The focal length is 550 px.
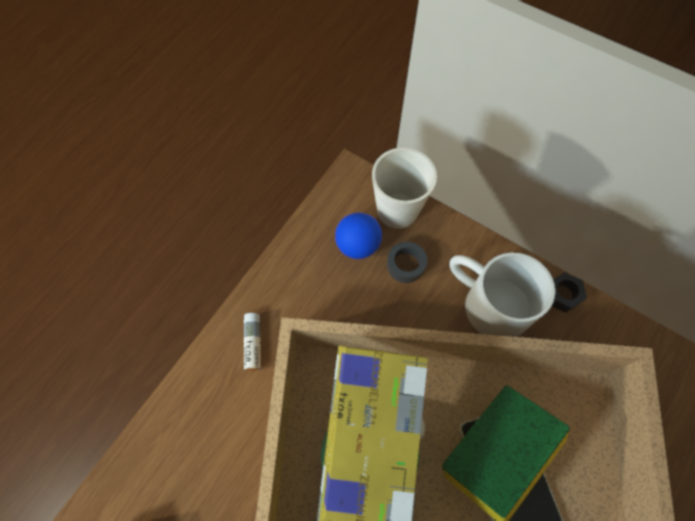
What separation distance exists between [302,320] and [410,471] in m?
0.189

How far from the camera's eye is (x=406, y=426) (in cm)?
48.3

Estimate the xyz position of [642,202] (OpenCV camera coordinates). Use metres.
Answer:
(0.416, -0.083, 0.804)

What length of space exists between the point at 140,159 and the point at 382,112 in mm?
833

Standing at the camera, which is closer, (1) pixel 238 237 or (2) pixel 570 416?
(2) pixel 570 416

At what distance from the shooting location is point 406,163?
0.673 meters

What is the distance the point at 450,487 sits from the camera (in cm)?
59.2

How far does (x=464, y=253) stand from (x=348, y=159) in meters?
0.201

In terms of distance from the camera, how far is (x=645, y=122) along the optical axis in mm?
693

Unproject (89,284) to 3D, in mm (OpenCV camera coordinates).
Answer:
(-790, 74, 1644)

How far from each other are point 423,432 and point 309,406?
0.421ft

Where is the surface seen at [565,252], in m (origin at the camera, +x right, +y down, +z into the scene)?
(0.390, -0.014, 1.015)

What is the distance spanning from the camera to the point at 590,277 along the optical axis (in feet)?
3.392

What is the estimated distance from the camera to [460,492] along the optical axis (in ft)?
1.936

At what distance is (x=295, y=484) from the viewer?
1.939 feet

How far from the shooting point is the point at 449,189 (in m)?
1.065

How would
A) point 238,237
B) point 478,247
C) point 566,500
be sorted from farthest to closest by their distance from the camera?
point 238,237
point 478,247
point 566,500

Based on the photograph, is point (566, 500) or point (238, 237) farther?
point (238, 237)

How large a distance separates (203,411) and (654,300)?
78.4 cm

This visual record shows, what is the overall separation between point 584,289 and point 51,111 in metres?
1.893

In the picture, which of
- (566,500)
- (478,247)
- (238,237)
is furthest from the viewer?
(238,237)

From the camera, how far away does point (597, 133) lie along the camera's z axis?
0.750m
